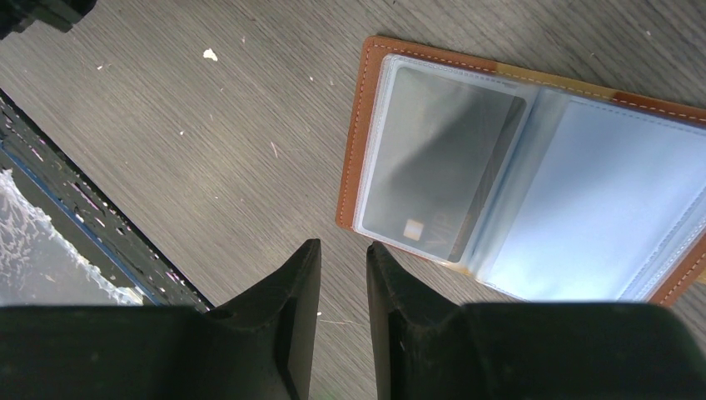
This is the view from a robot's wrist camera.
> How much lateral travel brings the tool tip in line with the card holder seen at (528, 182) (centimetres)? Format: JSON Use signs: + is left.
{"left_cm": -7.8}
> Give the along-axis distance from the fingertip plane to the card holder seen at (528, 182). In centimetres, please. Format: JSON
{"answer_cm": 2.1}
